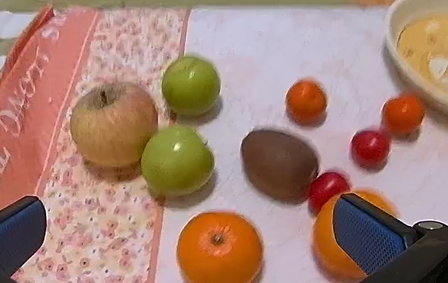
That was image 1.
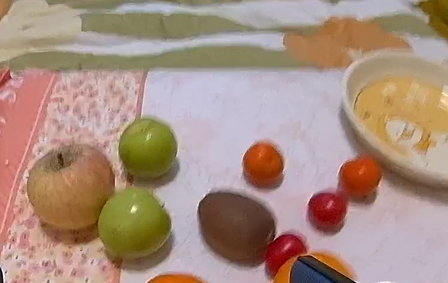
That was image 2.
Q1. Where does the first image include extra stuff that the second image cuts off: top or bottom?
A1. bottom

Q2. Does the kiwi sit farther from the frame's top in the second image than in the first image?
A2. yes

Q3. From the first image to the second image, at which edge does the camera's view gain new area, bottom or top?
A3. top

